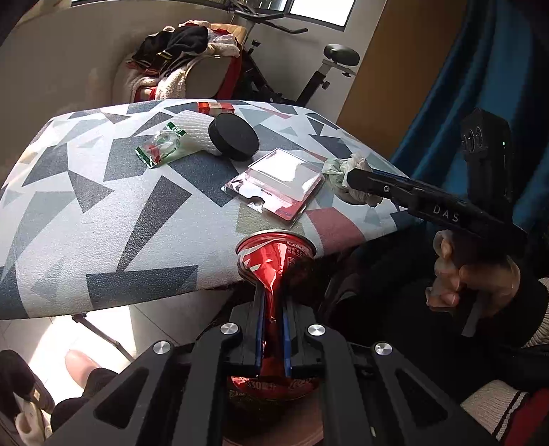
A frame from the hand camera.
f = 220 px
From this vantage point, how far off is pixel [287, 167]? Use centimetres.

36.0 centimetres

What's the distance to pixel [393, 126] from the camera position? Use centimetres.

72.5 centimetres

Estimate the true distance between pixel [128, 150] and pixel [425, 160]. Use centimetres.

82.0 centimetres

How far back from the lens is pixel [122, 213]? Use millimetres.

214 millimetres

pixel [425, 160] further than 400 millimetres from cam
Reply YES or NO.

YES

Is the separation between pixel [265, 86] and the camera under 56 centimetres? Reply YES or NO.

NO

